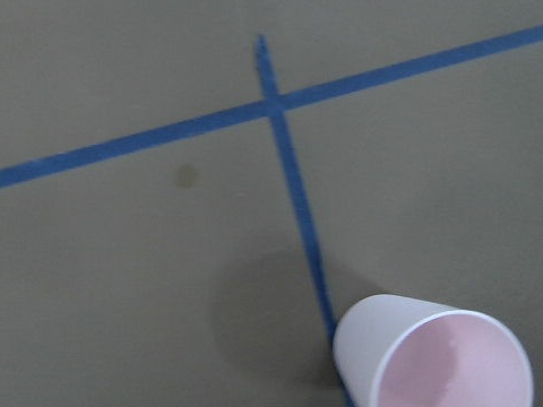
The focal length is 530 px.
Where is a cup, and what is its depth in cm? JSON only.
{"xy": [428, 367], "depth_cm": 30.7}
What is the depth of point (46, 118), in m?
0.283
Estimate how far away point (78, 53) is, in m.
0.287
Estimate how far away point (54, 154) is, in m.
0.283
